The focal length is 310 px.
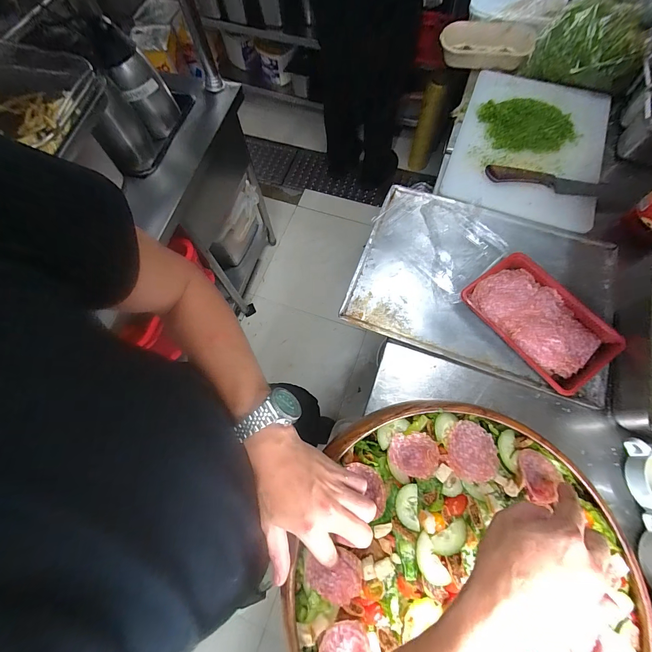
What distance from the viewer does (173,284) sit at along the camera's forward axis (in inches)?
13.15

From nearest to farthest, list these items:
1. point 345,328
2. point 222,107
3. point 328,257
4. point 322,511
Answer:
1. point 322,511
2. point 222,107
3. point 345,328
4. point 328,257

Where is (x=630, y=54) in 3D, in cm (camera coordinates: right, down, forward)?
(65.4, -58.4, 66.4)

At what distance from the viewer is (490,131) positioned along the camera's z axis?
70.4 centimetres

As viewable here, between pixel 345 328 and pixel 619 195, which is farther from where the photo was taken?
pixel 345 328

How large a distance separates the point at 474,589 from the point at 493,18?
121.1cm

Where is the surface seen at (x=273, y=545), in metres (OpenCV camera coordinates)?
(-0.053, 0.221, 0.311)

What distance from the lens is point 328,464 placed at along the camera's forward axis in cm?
33.4

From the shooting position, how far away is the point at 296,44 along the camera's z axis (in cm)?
171.0

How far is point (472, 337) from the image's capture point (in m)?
0.548

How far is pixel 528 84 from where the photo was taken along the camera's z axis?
773mm

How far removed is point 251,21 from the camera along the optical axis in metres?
1.650

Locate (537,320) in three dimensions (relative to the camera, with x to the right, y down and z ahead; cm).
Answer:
(35.7, -0.9, 52.2)

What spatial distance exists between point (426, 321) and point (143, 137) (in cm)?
94.0

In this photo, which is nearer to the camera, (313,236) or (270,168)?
(313,236)

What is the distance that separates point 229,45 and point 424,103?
119.7cm

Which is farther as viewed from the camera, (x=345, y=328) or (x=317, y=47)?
(x=317, y=47)

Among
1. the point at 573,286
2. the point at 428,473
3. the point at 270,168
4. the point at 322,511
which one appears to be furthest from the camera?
the point at 270,168

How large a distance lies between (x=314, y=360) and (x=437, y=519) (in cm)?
119.4

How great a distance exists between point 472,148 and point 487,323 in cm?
42.0

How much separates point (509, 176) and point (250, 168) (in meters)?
1.017

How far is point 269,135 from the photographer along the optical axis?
83.20 inches

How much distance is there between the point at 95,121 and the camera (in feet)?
2.340
